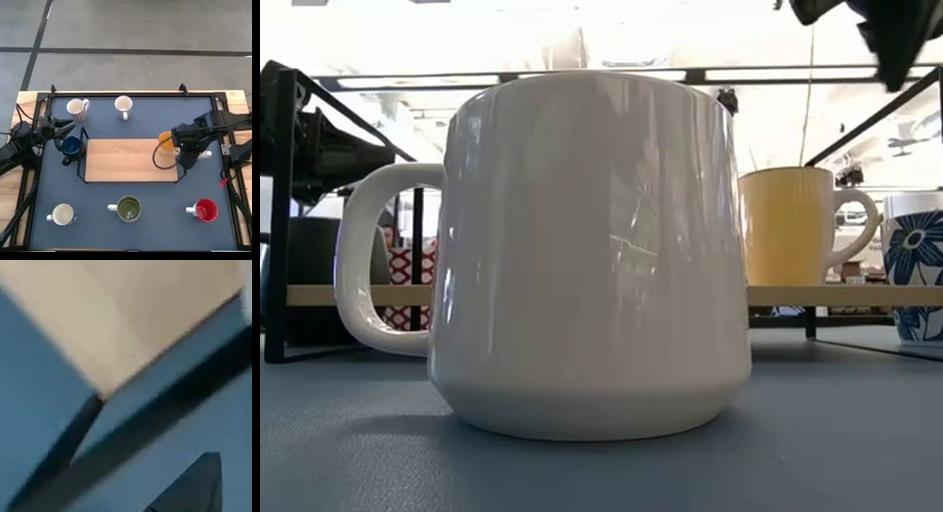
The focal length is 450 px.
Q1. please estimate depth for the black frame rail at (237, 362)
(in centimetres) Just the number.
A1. 31.0

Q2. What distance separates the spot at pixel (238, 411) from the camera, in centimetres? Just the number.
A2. 32.0

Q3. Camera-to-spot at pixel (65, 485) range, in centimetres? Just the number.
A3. 36.0

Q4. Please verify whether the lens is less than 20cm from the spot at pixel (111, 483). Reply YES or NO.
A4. NO

